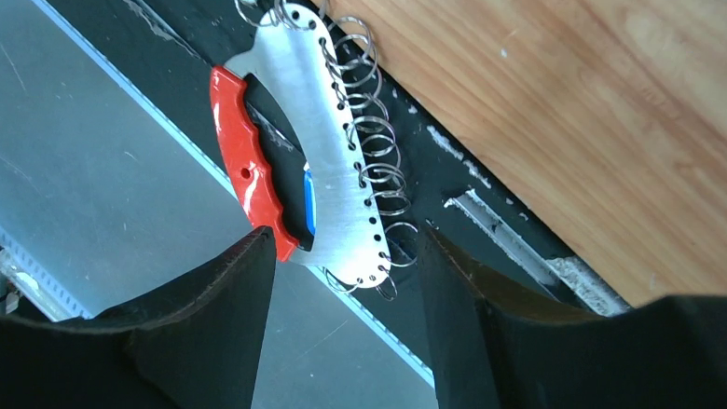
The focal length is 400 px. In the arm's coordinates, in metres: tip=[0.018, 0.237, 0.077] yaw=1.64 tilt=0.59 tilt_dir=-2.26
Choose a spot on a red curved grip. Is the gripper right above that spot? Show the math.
Red curved grip: at (244, 161)
Going straight down, the gripper lands at: (384, 173)
Offset right in the picture ≈ -0.083 m
Offset up in the picture ≈ -0.008 m, ignoring height (the point only appears above the landing spot because of the viewpoint)
Picture right, in the arm's axes = (cos(yaw), sin(yaw)) = (cos(1.64), sin(1.64)) = (-0.069, 0.998)
Picture up, in the arm's axes = (-sin(yaw), cos(yaw)) = (-0.998, -0.069)
Move = offset right × picture right + offset up × picture up = -0.083 × (-0.069, 0.998) + (-0.008) × (-0.998, -0.069) = (0.014, -0.082) m
New position = tip + move = (0.018, 0.237) + (0.014, -0.082) = (0.032, 0.155) m
Distance to move = √(0.014² + (-0.082)²) = 0.083 m
Lined up (within 0.02 m)? 0.083 ≥ 0.02, so no
